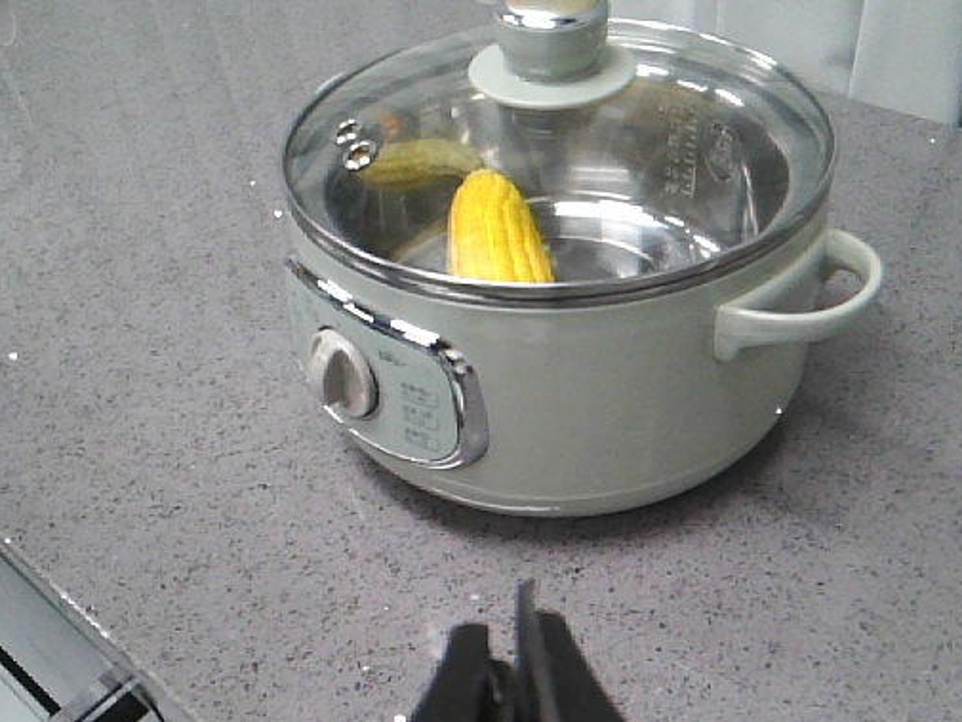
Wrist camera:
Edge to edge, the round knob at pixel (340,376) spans 37mm.
